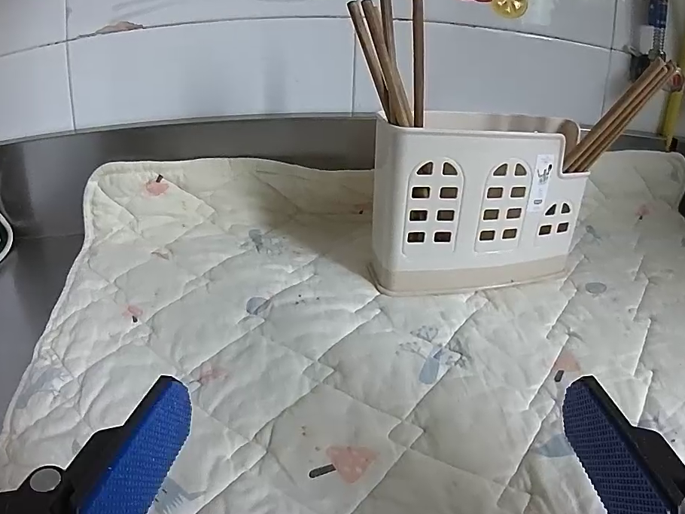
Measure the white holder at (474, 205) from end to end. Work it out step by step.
True size ≈ 15.6 cm
Opposite edges: (477, 287), (483, 114)
Apparent size = √((483 - 477)² + (287 - 114)²) = 173 px
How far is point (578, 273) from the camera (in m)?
0.438
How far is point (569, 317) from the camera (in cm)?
37.0
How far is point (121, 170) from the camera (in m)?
0.445
